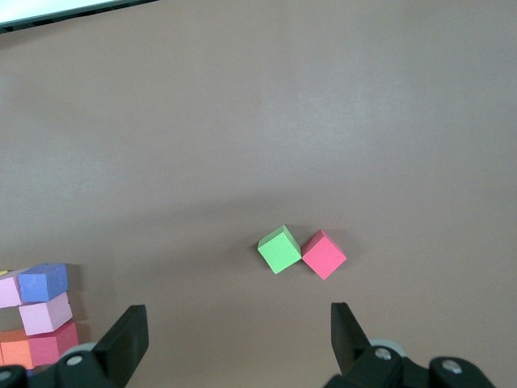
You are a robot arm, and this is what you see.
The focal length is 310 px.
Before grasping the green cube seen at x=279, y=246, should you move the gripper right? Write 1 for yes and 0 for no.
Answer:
1
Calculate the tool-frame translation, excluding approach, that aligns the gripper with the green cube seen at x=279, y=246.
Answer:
0.049 m right and 0.083 m down.
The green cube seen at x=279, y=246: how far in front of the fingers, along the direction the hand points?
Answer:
Approx. 0.406 m.
